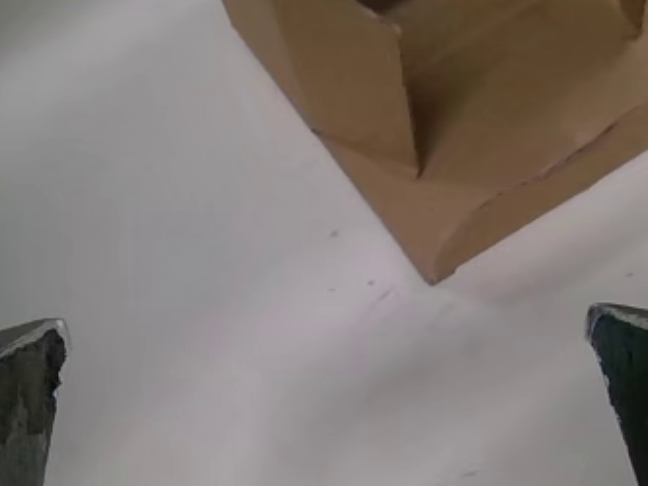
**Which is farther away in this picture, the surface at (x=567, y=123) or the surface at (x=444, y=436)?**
the surface at (x=567, y=123)

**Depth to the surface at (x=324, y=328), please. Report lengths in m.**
0.18m

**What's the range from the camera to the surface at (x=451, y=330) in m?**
0.17m

